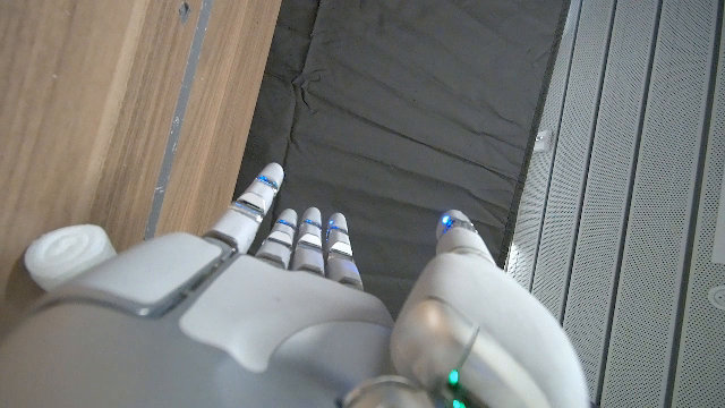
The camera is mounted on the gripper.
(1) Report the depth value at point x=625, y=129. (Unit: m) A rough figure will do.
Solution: 1.17
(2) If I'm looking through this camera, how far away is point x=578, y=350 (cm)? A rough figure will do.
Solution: 117
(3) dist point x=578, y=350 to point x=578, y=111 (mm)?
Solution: 1138
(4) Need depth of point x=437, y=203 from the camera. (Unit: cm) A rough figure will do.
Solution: 76
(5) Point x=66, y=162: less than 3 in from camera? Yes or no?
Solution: no
